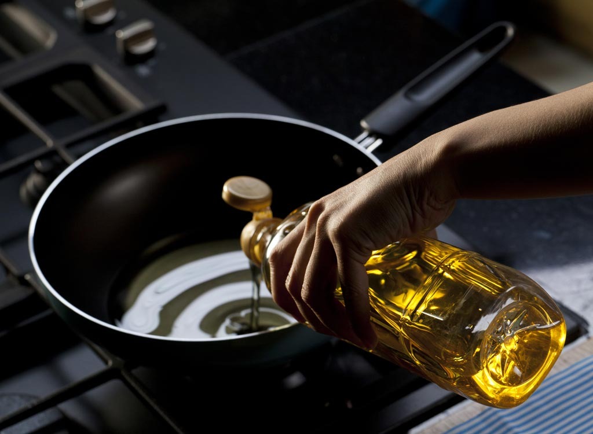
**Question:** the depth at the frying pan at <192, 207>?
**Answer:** 0.969 metres

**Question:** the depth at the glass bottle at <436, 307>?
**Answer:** 0.693 metres

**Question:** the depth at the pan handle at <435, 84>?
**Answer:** 0.906 metres

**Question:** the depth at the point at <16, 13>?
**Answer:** 1.163 metres

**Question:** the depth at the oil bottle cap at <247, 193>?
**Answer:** 0.800 metres

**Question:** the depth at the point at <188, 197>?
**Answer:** 0.967 metres

